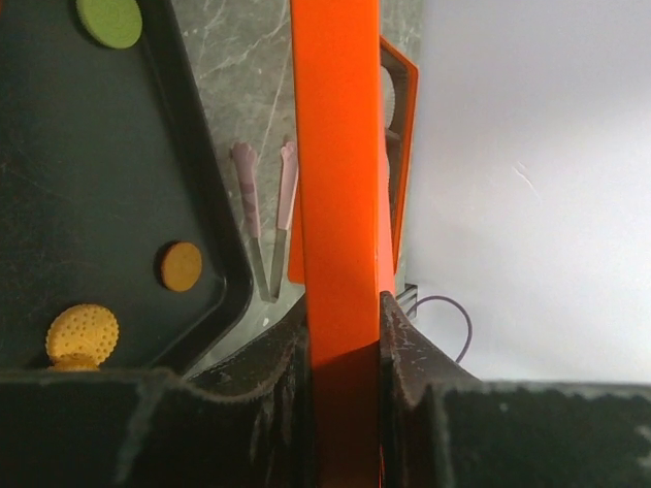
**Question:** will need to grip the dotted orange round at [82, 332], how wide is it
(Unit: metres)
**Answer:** 0.046 m

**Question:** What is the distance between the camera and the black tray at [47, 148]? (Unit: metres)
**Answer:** 0.288 m

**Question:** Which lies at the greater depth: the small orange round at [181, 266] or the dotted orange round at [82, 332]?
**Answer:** The small orange round

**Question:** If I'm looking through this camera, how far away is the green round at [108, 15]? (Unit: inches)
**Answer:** 11.9 in

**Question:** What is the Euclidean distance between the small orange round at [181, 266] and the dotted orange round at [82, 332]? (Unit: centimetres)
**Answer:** 9.6 cm

